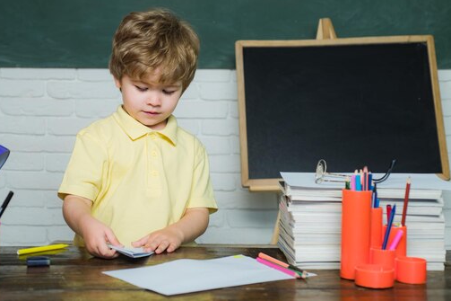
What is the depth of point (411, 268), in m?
1.160
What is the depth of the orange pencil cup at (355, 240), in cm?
116.1
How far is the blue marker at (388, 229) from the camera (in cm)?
117.7
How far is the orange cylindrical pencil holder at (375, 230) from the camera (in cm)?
118.4
